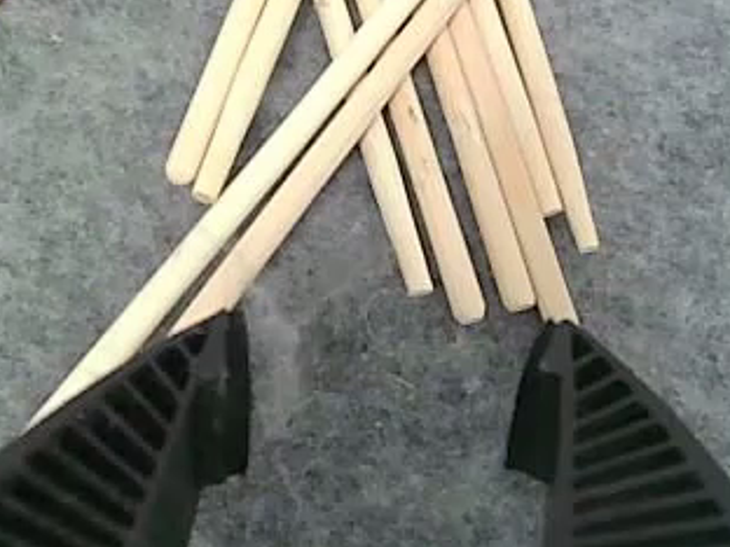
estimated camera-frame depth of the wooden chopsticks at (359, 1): 20 cm
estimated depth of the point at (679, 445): 11 cm
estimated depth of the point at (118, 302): 17 cm
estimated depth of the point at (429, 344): 18 cm
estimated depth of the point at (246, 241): 18 cm
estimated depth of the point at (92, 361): 17 cm
